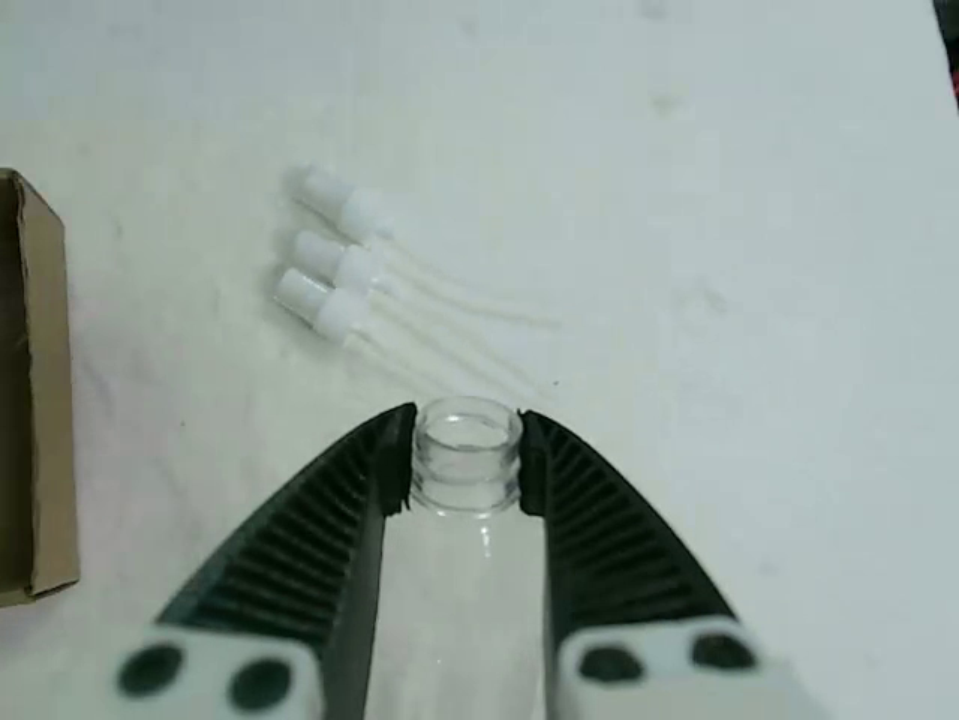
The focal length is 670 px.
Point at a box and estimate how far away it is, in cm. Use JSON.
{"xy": [44, 404], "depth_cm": 25.6}
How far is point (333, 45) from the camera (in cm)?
35.6
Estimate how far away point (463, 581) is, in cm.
31.2
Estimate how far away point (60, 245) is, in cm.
29.5
